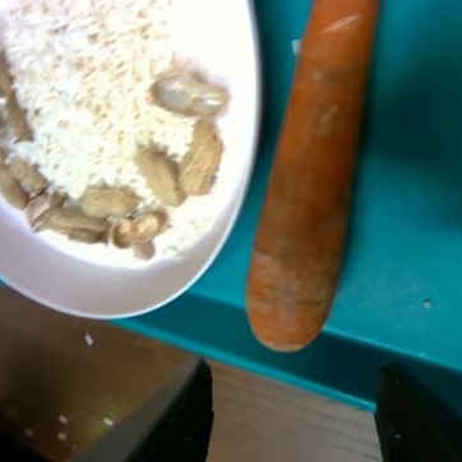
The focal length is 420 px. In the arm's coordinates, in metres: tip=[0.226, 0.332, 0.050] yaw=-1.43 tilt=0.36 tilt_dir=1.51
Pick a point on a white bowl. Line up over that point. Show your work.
White bowl: at (89, 289)
Where the gripper would land: (338, 298)
Error right in the picture ~ -0.111 m
Error up in the picture ~ -0.022 m (measured in the arm's xy plane; from this camera angle, the point appears above the landing spot)
Picture right, in the arm's axes = (cos(yaw), sin(yaw)) = (cos(-1.43), sin(-1.43)) = (0.140, -0.990)
Picture up, in the arm's axes = (-sin(yaw), cos(yaw)) = (0.990, 0.140)
Move = error right * picture right + error up * picture up = -0.111 * (0.140, -0.990) + (-0.022) * (0.990, 0.140) = (-0.037, 0.107) m
Goal = tip + move = (0.226, 0.332) + (-0.037, 0.107) = (0.189, 0.439) m
Length of the move = sqrt((-0.037)**2 + 0.107**2) = 0.113 m
Already lined up (within 0.02 m)? 0.113 >= 0.02, so no
